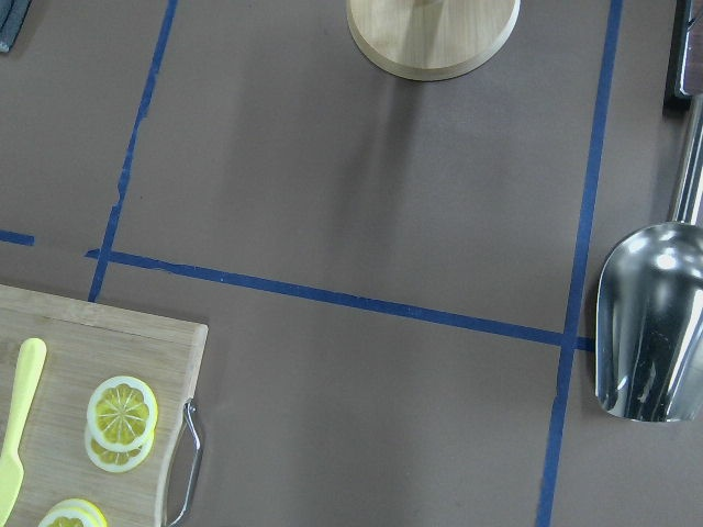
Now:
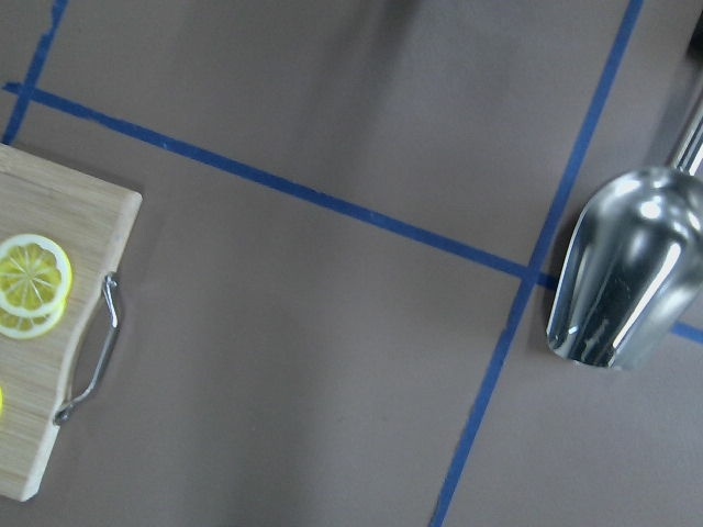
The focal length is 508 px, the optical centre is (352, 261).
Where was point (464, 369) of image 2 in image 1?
[524, 442]
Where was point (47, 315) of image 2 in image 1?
[140, 447]
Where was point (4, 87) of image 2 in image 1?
[86, 254]
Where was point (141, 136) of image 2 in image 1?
[201, 276]
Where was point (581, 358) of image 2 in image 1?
[637, 415]
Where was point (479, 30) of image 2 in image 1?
[473, 134]
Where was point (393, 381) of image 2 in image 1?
[459, 464]
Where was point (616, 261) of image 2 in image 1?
[647, 315]
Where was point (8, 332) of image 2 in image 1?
[108, 467]
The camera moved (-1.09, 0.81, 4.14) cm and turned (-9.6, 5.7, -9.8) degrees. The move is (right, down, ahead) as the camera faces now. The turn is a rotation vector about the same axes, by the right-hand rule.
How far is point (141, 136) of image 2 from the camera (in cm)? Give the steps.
In image 1: (201, 276)
Lens distortion: small
With the camera's turn undone = (201, 276) rotated by (9.6, -5.7, 9.8) degrees = (149, 158)
Disparity in y = 158 − 136 = 22 px
Pixels from centre = 158 − 261 = -103 px
Depth = (focal length × move down − pixels from centre × move ahead) / disparity = (508 × 0.81 − (-103) × 4.14) / 22 = (411.48 − (-426.42)) / 22 = 837.9 / 22 = 38.1 cm
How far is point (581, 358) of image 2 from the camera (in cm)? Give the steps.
In image 1: (637, 415)
Lens distortion: small
With the camera's turn undone = (637, 415) rotated by (9.6, -5.7, 9.8) degrees = (544, 359)
Disparity in x = 544 − 581 = -37 px
Pixels from centre = 544 − 352 = 192 px
Depth = (focal length × move right − pixels from centre × move ahead) / disparity = (508 × (-1.09) − 192 × 4.14) / (-37) = (-553.72 − 794.88) / (-37) = -1348.6 / (-37) = 36.4 cm
